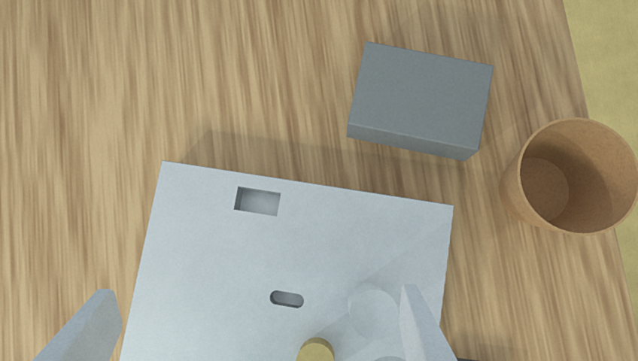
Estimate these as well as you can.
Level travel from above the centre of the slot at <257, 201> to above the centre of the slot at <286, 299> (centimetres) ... 6.8 cm
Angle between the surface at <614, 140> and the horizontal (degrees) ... 82 deg
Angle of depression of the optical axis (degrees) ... 81 deg
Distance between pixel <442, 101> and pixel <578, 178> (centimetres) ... 10.9 cm
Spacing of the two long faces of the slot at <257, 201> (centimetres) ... 1.6 cm
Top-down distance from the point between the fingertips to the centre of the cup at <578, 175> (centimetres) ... 17.5 cm
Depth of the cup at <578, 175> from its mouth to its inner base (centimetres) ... 6.3 cm
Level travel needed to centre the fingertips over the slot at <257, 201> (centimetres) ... 6.0 cm
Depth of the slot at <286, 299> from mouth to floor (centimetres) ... 1.6 cm
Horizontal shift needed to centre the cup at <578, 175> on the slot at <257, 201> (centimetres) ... 19.5 cm
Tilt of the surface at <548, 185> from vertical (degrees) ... 90 deg
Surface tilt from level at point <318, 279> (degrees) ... 0 deg
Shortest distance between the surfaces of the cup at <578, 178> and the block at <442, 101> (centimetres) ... 2.2 cm
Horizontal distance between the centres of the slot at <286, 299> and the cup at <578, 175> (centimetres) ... 19.0 cm
